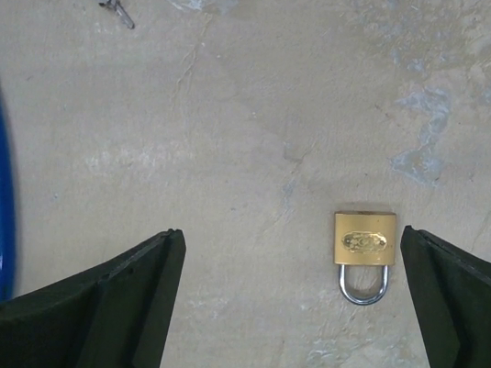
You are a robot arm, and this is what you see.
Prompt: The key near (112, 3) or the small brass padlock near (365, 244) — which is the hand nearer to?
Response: the small brass padlock

